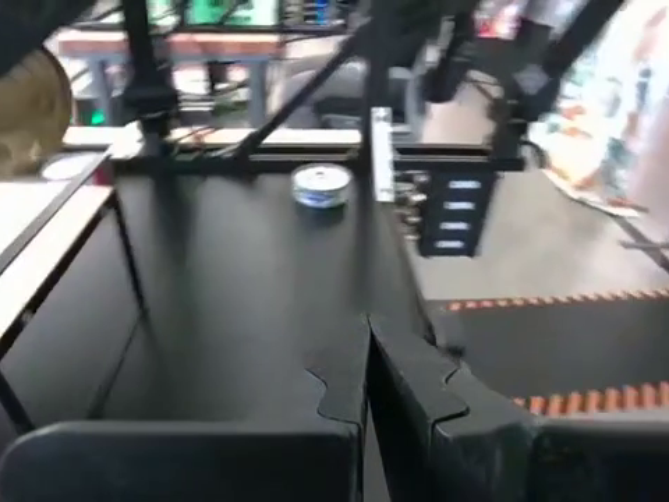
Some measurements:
1. What's the distance from my viewpoint to point column 547, row 393? Answer in a sentence.
The camera sees point column 547, row 393 at a depth of 1455 mm.
2. Does point column 187, row 82 or point column 372, row 391 sit farther from the camera? Answer in a sentence.
Of the two, point column 187, row 82 and point column 372, row 391, the farther is point column 187, row 82.
3. How far does point column 548, row 251 lie from the point of view of this shot? Answer in a sentence.
The distance from the camera to point column 548, row 251 is 2139 mm.
4. What depth does the camera see point column 385, row 300 at? Answer in a sentence.
The distance between the camera and point column 385, row 300 comes out to 521 mm.
